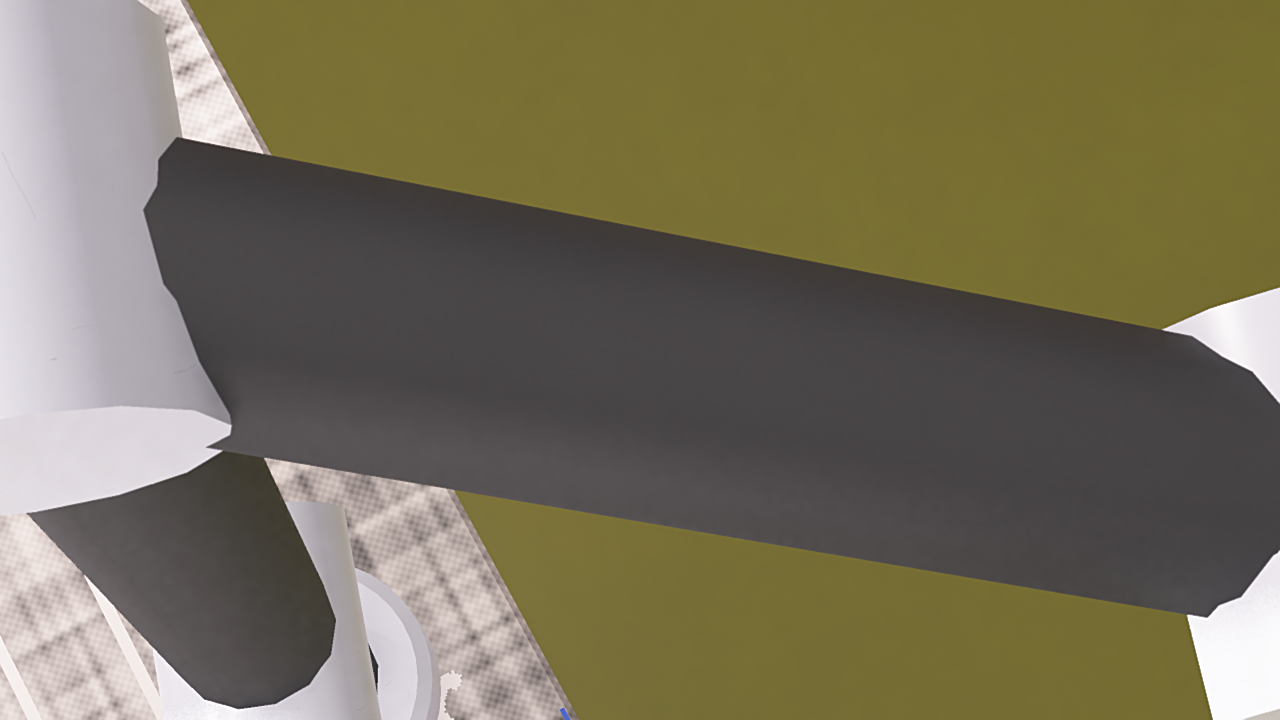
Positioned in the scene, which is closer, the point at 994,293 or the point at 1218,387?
the point at 1218,387

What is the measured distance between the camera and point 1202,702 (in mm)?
1683

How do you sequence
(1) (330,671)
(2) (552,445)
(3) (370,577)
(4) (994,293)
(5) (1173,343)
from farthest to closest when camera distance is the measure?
(4) (994,293), (3) (370,577), (1) (330,671), (5) (1173,343), (2) (552,445)

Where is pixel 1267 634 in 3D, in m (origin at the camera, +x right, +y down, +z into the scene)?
(0.095, 0.041, 0.421)

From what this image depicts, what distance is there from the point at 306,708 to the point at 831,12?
1143mm

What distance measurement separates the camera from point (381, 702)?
0.826 meters

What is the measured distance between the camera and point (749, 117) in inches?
70.01

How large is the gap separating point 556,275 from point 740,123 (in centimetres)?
139.2

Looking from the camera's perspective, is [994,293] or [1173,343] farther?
[994,293]

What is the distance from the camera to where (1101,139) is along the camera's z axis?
5.802 ft

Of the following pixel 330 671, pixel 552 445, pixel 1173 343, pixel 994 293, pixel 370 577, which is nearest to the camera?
pixel 552 445

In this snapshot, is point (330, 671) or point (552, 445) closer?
point (552, 445)

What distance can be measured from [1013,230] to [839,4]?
186mm

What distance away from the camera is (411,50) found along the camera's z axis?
179.5 centimetres

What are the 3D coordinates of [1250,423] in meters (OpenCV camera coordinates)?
(0.091, 0.010, 0.418)

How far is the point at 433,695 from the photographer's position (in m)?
0.836

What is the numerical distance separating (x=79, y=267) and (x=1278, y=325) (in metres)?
0.180

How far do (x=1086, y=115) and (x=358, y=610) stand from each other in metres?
1.114

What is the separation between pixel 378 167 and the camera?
5.831ft

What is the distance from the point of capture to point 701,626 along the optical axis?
1.702 meters

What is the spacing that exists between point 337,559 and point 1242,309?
359 mm

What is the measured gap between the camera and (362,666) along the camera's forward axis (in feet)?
2.406

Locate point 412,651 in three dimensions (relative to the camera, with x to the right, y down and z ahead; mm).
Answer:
(-68, 87, 829)
